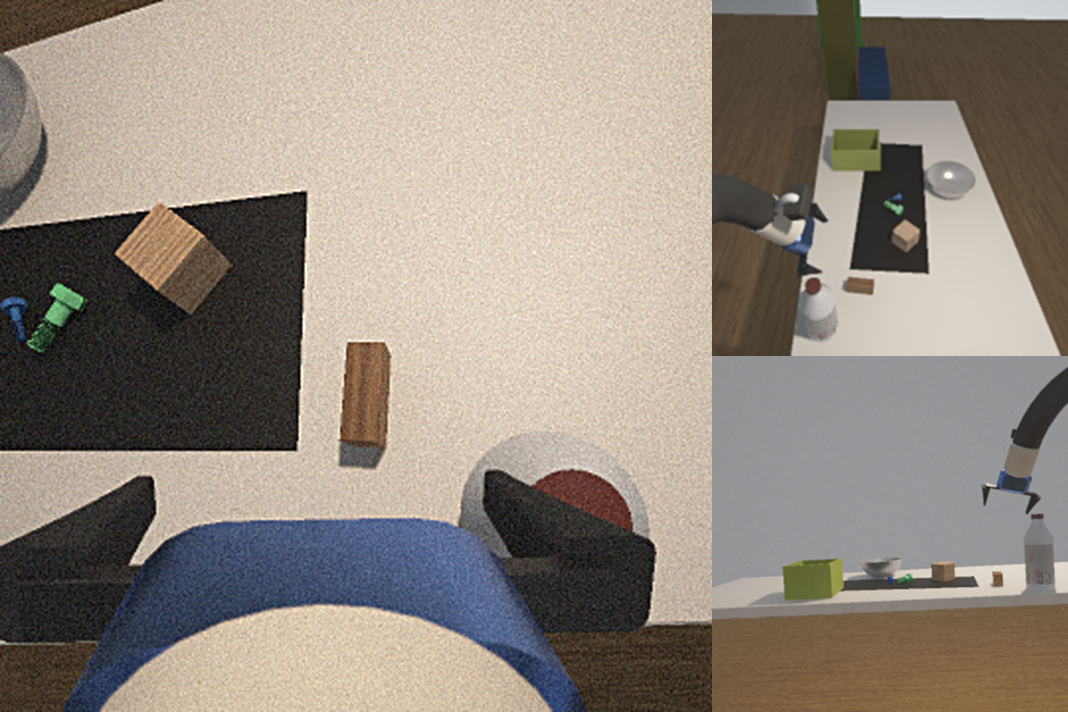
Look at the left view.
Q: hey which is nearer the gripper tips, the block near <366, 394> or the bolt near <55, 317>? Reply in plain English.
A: The hand is nearer to either the block near <366, 394> or the bolt near <55, 317>, and that one is the block.
